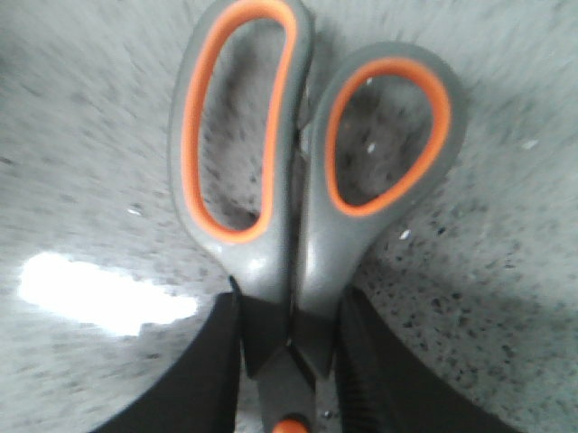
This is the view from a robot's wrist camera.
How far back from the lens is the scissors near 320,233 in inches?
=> approximately 4.5 in
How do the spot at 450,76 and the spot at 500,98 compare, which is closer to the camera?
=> the spot at 450,76
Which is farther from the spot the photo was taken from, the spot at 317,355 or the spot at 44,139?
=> the spot at 44,139
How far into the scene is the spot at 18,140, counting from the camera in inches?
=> approximately 5.3 in
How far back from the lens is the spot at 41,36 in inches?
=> approximately 5.4 in
